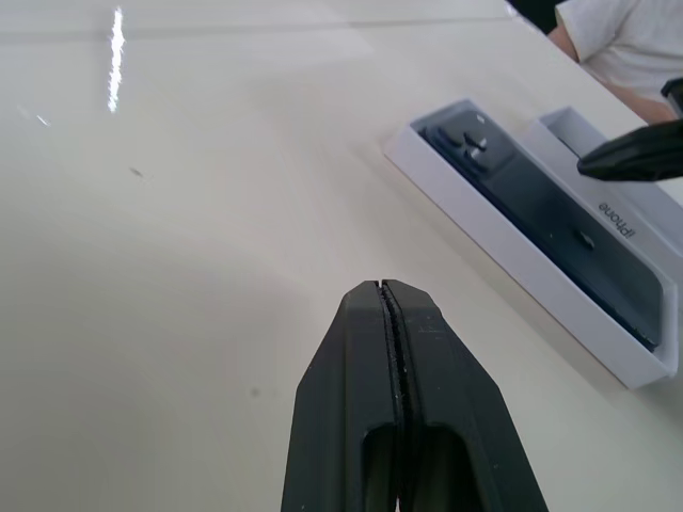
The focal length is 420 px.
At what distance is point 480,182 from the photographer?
21.3 centimetres

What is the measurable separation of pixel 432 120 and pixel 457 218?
5.6 cm

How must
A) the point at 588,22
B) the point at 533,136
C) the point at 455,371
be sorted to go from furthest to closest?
the point at 588,22, the point at 533,136, the point at 455,371

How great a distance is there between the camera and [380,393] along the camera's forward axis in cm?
6.1

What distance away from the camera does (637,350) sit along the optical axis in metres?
0.194

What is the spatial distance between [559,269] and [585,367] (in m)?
0.051

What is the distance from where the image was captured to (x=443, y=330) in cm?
7.3

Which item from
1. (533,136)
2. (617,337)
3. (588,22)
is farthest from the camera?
(588,22)

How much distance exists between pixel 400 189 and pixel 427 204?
0.055ft

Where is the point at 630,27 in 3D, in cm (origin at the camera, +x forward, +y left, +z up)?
(91.1, -63.8, 50.9)

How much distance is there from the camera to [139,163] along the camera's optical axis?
16.1 cm

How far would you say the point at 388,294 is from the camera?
3.31 inches

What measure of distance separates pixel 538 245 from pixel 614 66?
997mm

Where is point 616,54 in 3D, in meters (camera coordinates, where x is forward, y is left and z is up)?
(0.932, -0.622, 0.457)

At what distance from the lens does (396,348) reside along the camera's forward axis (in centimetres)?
6.9

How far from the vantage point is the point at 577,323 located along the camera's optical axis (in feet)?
0.673

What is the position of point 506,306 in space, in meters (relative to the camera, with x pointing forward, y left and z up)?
(0.202, -0.080, -0.024)

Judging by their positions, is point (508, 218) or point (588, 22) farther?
point (588, 22)

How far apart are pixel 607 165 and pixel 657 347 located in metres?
0.113

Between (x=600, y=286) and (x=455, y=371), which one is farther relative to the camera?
(x=600, y=286)

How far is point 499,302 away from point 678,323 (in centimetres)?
11.0

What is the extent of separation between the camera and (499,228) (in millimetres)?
207

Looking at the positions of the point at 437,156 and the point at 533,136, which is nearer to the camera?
the point at 437,156
